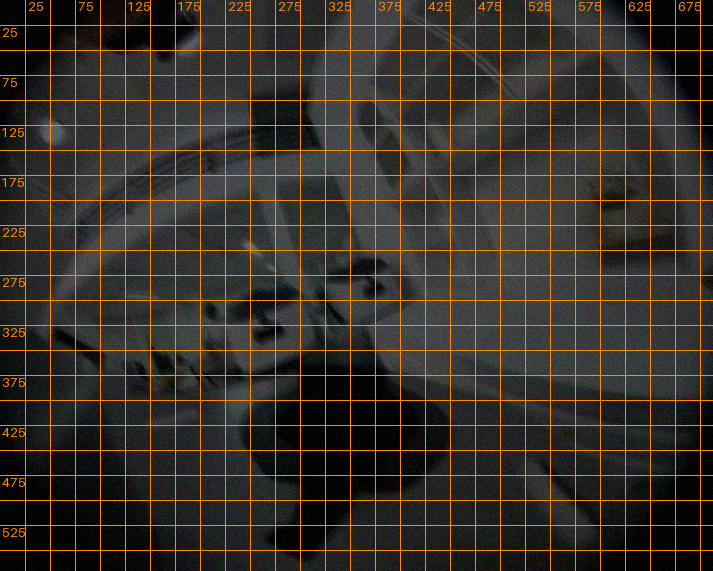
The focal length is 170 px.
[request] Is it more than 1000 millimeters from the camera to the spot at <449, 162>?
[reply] no
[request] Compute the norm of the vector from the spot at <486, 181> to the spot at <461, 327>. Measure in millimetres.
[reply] 652 millimeters
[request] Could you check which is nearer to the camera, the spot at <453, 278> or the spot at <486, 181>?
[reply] the spot at <486, 181>
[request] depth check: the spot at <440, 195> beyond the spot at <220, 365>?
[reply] no
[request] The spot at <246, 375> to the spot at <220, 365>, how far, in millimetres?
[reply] 846 millimeters
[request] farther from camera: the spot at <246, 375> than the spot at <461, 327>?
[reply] yes
